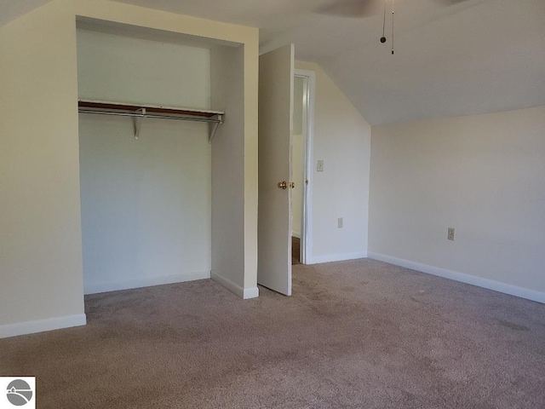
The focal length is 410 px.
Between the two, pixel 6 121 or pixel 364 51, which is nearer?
pixel 6 121

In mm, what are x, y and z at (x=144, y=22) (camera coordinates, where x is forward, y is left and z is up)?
(2666, 838, 1189)

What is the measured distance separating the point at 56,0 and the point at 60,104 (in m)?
0.59

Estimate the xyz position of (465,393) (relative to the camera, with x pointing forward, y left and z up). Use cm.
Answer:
(181, -86, -84)

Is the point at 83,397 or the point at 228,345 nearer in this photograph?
the point at 83,397

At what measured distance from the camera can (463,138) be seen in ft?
11.9

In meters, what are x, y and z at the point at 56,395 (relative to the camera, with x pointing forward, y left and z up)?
(1.76, 0.93, -0.83)

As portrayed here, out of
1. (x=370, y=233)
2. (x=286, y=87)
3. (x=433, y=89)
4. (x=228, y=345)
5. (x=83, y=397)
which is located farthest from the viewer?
(x=370, y=233)

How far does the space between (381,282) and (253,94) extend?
1961mm

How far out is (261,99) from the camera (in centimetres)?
333

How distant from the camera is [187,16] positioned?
2.80 metres

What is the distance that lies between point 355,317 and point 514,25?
216cm

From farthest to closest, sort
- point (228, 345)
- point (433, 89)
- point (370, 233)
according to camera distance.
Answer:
point (370, 233), point (433, 89), point (228, 345)

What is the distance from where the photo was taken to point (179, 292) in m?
3.26

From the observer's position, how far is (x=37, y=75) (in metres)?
2.37

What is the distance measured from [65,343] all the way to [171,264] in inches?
51.6

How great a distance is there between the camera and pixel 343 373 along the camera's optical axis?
198cm

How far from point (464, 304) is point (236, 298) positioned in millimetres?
1709

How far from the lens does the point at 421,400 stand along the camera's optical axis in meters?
1.76

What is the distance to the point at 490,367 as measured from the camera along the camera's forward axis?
2.05m

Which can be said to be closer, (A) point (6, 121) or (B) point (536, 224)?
(A) point (6, 121)

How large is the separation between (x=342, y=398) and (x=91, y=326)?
64.4 inches

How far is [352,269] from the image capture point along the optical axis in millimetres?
4082
